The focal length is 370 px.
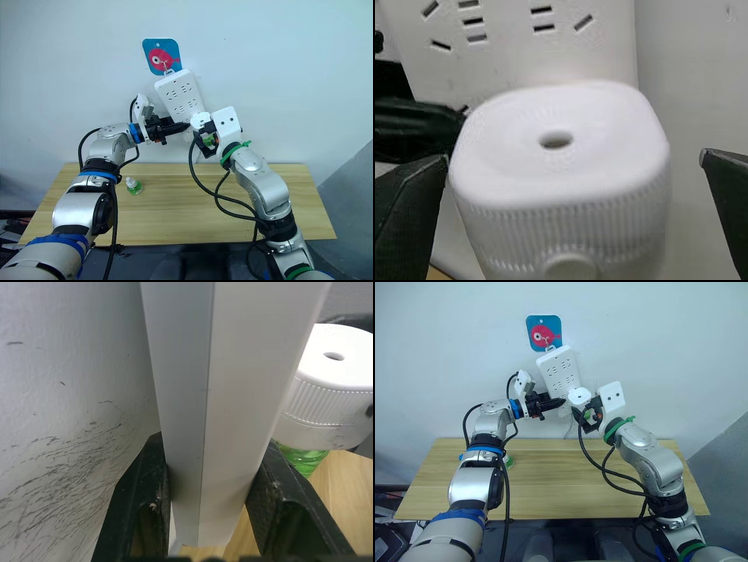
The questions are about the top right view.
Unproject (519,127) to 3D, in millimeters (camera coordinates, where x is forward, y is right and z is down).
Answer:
(106, -12, -4)

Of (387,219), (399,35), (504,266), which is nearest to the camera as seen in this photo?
(387,219)

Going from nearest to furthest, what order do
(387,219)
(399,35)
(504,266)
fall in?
(387,219), (504,266), (399,35)

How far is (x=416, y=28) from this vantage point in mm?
123

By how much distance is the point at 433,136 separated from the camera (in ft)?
0.433

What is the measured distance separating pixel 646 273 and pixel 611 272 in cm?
1.2

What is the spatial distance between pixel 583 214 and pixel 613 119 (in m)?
0.034

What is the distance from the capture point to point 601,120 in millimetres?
104

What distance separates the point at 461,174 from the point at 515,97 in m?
0.040

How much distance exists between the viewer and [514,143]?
9.9 cm

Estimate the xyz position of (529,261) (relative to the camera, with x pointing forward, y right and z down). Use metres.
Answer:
(0.086, -0.007, 0.028)

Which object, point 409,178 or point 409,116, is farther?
point 409,116

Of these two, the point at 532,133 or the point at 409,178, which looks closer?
the point at 409,178

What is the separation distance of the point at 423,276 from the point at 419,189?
20 mm

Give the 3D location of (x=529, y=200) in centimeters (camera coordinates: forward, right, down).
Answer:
(8.0, -0.7, 1.3)

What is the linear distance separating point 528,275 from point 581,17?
0.082 metres

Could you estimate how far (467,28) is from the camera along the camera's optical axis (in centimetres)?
12.3

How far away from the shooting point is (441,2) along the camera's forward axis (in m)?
0.118

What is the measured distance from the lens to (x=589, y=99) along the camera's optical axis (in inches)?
4.53

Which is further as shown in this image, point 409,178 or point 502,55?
point 502,55

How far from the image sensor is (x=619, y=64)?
0.132 meters

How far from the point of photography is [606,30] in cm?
12.5

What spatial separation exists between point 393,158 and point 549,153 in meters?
0.076
